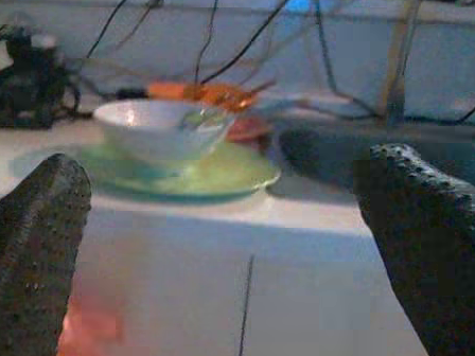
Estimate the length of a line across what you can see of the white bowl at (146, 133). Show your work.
True size: about 13.1 cm
Opposite edges: (103, 130), (222, 139)
Size in the image = sqrt((222 - 103)^2 + (139 - 130)^2) = 119 px
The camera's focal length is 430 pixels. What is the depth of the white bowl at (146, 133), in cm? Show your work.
Depth = focal length * true size / size in the image = 430 * 13.1 / 119 = 47.3 cm
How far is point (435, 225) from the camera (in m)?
0.071
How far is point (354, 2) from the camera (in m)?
0.799
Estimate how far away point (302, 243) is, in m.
0.401
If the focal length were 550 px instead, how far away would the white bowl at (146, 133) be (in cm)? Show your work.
Depth = focal length * true size / size in the image = 550 * 13.1 / 119 = 60.5 cm
